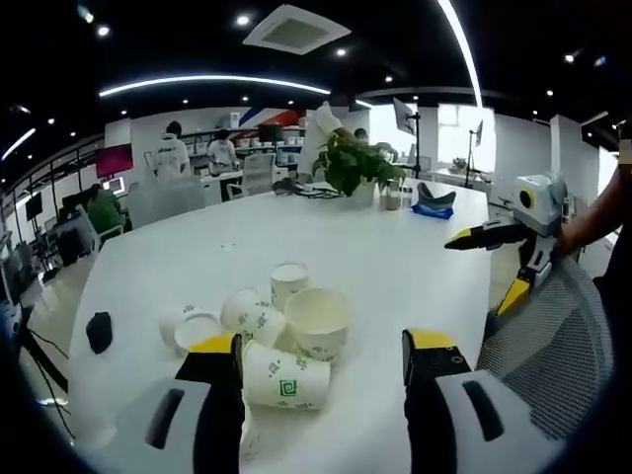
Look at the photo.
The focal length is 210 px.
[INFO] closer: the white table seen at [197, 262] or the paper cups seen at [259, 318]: The paper cups.
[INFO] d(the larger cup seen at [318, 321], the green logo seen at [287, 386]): 0.08 m.
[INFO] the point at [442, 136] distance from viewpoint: 4.38 m.
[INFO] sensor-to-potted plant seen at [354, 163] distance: 0.76 m.
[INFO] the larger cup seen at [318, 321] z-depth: 0.21 m.
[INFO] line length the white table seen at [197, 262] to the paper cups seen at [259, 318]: 0.34 m.
